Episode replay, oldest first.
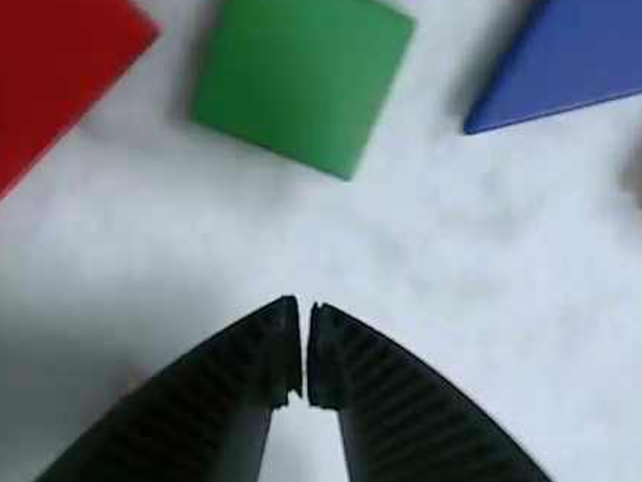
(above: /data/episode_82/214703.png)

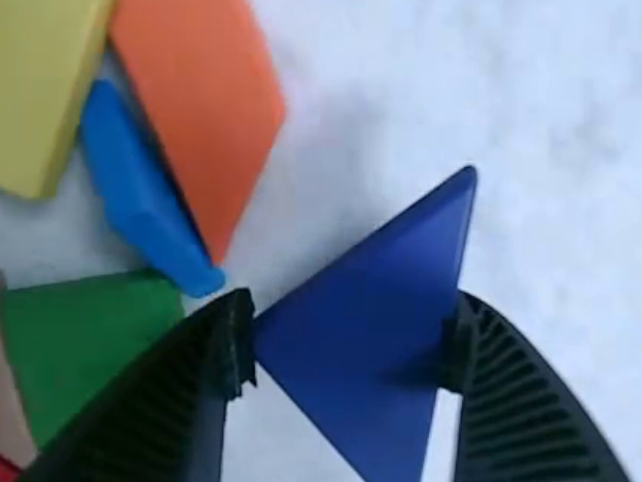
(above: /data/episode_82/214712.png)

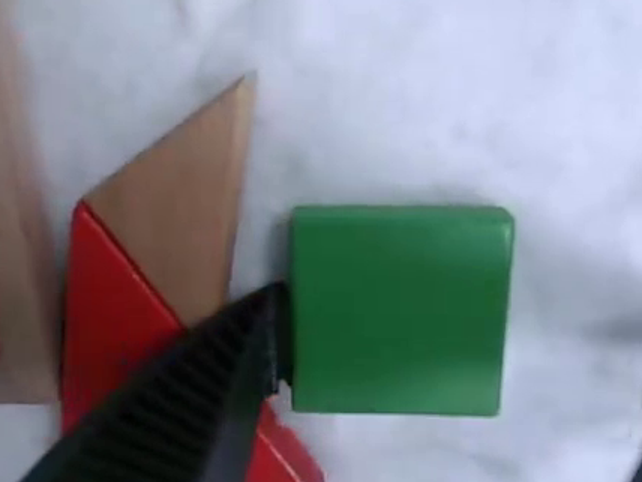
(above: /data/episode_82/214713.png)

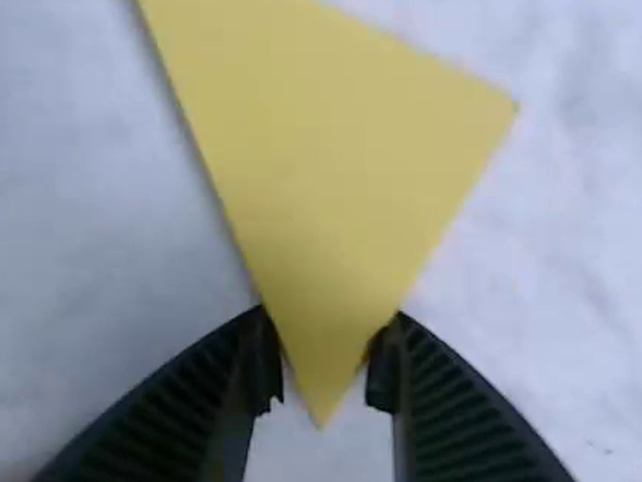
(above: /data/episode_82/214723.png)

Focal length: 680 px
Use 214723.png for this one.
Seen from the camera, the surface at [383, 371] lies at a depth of 111 mm.
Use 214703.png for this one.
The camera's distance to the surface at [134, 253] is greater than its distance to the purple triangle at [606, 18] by 28 mm.
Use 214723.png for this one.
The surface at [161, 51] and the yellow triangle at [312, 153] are 28 mm apart.
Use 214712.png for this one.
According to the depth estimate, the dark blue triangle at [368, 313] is 119 mm from the camera.
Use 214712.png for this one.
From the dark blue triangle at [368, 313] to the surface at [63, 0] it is 78 mm.
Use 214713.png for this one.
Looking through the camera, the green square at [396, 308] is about 106 mm away.
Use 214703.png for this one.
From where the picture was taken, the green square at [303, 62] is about 134 mm away.
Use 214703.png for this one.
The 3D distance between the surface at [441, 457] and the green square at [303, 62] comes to 78 mm.
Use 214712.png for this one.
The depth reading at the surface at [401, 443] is 131 mm.
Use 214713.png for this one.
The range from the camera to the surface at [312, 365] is 110 mm.
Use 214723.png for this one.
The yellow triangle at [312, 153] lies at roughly 107 mm from the camera.
